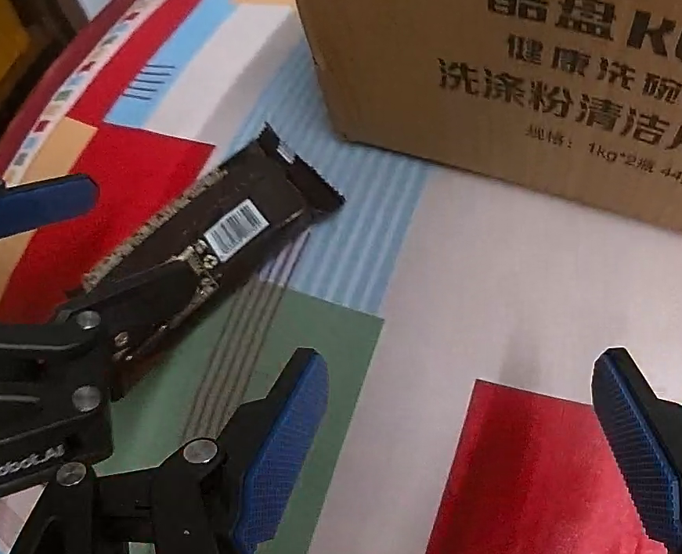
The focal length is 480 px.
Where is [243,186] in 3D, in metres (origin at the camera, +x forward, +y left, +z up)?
(0.194, 0.041, 0.036)

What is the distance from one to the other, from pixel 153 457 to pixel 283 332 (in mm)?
76

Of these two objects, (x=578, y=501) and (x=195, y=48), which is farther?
(x=195, y=48)

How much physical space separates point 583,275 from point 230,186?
0.144m

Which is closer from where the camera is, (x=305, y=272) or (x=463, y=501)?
(x=463, y=501)

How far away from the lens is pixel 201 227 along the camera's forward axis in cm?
19.0

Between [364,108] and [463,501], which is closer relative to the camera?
[463,501]

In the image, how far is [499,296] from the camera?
0.166 meters

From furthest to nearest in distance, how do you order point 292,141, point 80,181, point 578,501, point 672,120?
point 292,141 > point 80,181 > point 578,501 > point 672,120

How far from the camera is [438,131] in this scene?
0.553 feet

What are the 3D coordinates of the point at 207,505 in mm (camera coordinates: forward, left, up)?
(77, 26, -40)

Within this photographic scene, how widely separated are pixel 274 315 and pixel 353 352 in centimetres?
3.4

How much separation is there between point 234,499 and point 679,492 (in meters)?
0.077

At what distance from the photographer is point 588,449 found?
13.7 centimetres

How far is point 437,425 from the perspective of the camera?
154mm

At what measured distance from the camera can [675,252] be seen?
6.00 inches

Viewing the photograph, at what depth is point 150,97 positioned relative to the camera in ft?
0.854

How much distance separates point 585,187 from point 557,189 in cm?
1.2

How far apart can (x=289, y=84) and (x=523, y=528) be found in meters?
0.223

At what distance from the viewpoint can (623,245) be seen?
16.0 centimetres

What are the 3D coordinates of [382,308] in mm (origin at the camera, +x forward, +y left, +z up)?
(175, -15, -11)

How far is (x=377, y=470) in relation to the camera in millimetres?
153

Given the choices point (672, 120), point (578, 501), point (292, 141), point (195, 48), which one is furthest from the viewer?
point (195, 48)
